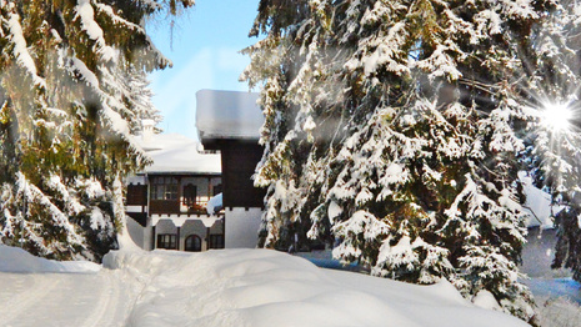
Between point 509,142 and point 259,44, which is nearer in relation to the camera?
point 509,142

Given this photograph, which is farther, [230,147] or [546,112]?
[230,147]

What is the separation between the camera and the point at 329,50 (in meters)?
15.7

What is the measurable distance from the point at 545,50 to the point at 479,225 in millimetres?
4295

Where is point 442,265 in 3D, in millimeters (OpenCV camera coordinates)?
(3001, 2044, 11756)

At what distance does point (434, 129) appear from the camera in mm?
12117

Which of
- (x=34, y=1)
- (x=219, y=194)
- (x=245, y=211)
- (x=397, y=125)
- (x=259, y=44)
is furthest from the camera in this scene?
(x=219, y=194)

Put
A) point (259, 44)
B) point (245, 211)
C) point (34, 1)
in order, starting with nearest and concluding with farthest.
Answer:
point (34, 1) < point (259, 44) < point (245, 211)

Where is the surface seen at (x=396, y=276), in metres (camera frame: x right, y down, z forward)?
(2.14, 2.32, 11.98)

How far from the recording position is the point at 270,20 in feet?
62.5

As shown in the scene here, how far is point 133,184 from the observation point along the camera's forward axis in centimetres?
3738

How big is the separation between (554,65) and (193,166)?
86.7 ft

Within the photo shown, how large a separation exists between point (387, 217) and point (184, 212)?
26.3 metres

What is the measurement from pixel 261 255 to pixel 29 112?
489 cm

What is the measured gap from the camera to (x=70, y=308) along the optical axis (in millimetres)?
8258

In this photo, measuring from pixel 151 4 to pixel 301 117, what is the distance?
15.9 feet

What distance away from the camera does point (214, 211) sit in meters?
37.1

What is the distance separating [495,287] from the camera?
1175cm

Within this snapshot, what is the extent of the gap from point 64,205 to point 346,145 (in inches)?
543

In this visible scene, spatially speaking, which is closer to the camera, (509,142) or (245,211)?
(509,142)

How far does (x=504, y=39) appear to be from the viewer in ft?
43.0

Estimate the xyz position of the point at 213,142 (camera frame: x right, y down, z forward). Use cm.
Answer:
(-364, -90, 2746)

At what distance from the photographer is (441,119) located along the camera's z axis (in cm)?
1196
